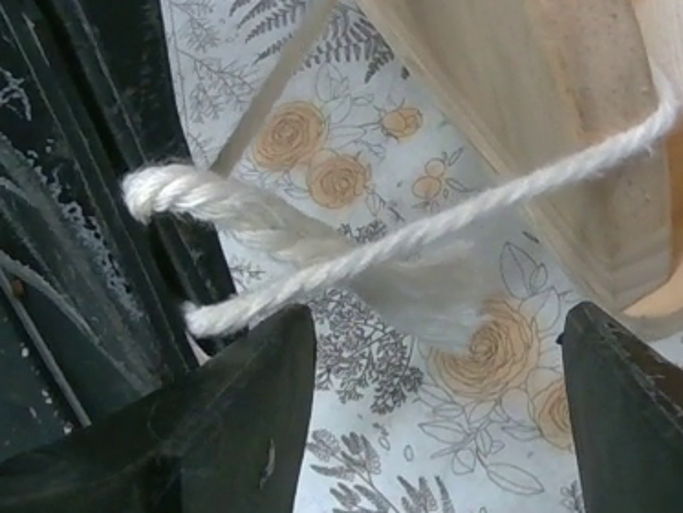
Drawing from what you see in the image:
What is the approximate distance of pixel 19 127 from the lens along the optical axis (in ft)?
0.37

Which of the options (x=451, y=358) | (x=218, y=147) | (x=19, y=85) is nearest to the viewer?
(x=19, y=85)

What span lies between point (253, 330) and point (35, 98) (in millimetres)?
46

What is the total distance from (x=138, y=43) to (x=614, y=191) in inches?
3.18

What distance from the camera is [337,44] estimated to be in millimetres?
394

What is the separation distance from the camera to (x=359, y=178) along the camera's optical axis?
1.151ft

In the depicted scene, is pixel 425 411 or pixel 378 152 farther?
pixel 378 152

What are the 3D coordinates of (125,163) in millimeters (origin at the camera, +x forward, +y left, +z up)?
(120, 31, 14)

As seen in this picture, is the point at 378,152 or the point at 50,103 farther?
the point at 378,152

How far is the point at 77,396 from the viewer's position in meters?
0.36

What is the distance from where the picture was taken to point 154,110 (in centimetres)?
11.8

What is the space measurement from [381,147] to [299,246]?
23.4cm

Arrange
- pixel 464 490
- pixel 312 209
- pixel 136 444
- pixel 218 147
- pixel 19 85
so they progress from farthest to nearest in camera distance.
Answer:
pixel 218 147 > pixel 312 209 > pixel 464 490 > pixel 19 85 > pixel 136 444

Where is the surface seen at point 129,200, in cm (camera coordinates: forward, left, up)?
(11.9, 3.0, 0.8)

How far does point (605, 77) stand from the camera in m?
0.12

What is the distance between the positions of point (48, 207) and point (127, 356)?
2.6 centimetres

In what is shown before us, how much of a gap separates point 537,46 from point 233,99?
0.29 m

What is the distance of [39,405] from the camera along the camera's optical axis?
1.177 ft

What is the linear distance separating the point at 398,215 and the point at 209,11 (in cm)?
18.5

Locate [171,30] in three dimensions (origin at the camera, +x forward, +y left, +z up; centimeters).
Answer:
(44.7, 9.3, 12.5)

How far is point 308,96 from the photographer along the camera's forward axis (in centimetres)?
38.5

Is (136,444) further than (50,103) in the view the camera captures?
No

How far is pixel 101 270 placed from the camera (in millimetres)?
123
